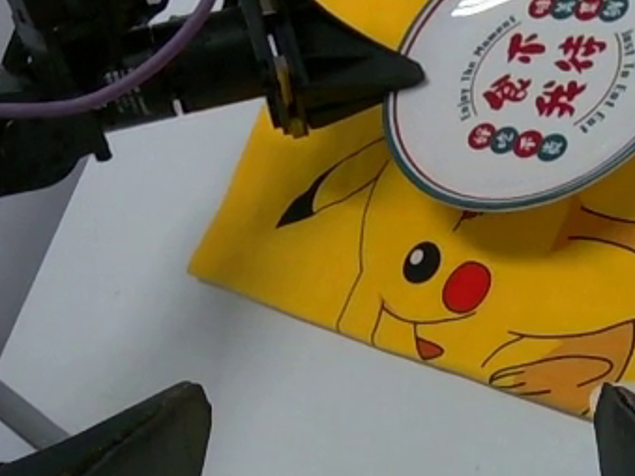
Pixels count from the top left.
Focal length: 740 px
Q: I need to know which is nearer the camera, the spot at pixel x=546, y=373 or the spot at pixel x=323, y=117.
A: the spot at pixel x=546, y=373
Q: From the camera's viewpoint, is the spot at pixel x=502, y=98 closer in than the spot at pixel x=225, y=473? (yes/no)
A: yes
Q: Of the spot at pixel x=443, y=162 and the spot at pixel x=235, y=223, is the latter farther from the camera? (yes/no)
A: yes
Q: Is the spot at pixel x=570, y=165 in excess of 30 centimeters from the lens? (yes/no)
A: yes
